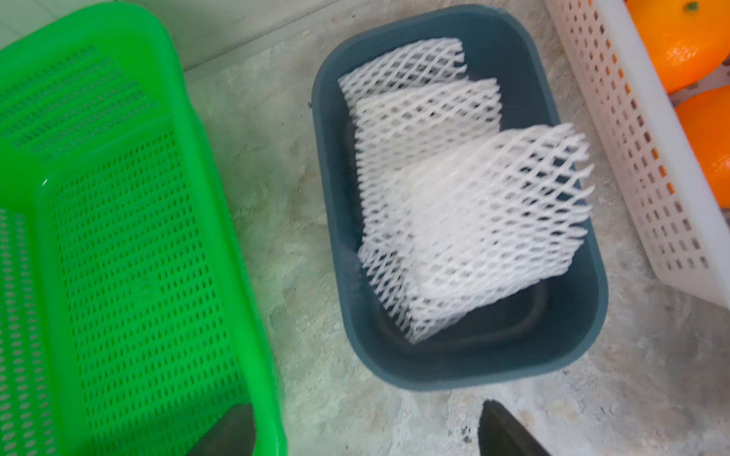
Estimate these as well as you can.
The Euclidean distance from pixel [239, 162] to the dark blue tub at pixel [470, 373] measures 10 inches.
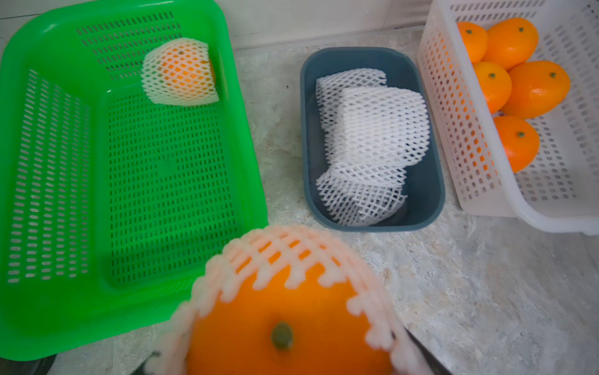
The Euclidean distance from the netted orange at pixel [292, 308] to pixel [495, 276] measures 14 inches.
